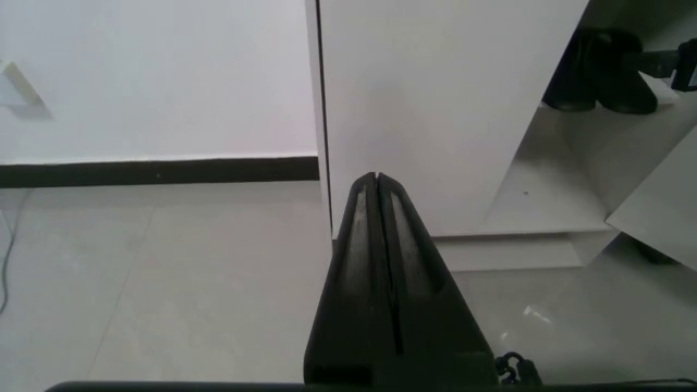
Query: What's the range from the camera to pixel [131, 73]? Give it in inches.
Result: 21 in.
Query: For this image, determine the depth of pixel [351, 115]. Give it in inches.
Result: The depth is 14 in.
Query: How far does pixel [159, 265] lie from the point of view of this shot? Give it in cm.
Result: Estimated at 61 cm.
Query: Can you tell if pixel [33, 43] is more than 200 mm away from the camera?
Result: yes
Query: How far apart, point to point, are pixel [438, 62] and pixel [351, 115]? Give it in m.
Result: Close to 0.09 m.
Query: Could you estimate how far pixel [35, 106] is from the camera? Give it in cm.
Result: Approximately 58 cm.
